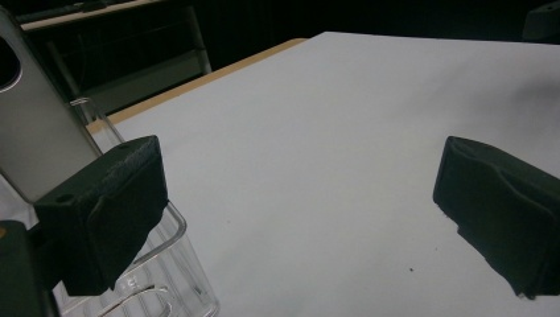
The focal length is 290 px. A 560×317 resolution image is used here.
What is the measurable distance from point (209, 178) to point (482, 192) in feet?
0.789

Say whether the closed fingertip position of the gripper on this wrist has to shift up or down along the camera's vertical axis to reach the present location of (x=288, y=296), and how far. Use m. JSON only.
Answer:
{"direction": "down", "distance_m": 0.083}

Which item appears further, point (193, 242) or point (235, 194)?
point (235, 194)

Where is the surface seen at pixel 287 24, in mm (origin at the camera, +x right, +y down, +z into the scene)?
(38, -710, 1509)

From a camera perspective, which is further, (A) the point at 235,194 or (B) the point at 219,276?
(A) the point at 235,194

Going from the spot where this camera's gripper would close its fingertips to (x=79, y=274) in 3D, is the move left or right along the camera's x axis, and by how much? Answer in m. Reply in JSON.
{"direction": "left", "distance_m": 0.054}

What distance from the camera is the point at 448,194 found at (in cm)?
8.4

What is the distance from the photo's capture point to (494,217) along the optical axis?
70 mm

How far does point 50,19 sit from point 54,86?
1.140 m

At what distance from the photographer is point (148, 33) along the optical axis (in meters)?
1.883

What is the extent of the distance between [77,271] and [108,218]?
0.041 ft

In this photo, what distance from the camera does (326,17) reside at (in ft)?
4.845

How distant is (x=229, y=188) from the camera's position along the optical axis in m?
0.265

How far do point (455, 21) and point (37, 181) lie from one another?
120.9 centimetres

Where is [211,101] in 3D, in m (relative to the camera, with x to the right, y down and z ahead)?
(-0.103, -0.087, 0.434)

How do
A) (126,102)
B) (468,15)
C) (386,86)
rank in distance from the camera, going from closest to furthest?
(386,86) < (468,15) < (126,102)

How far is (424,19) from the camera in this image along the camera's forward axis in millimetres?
1069

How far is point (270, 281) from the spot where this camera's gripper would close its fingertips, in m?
0.108

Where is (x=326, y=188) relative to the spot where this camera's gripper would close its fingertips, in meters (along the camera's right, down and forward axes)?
(0.031, 0.024, 0.137)

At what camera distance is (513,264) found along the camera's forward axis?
0.219 feet

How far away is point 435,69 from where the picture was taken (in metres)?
0.417

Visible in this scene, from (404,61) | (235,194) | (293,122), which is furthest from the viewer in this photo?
(404,61)

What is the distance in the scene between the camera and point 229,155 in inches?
12.20

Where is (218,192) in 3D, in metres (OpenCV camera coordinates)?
(-0.056, 0.031, 0.263)

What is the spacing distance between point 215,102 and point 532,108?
0.389 meters

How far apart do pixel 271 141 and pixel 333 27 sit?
4.428 feet

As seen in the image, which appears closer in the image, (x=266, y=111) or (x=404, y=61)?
(x=266, y=111)
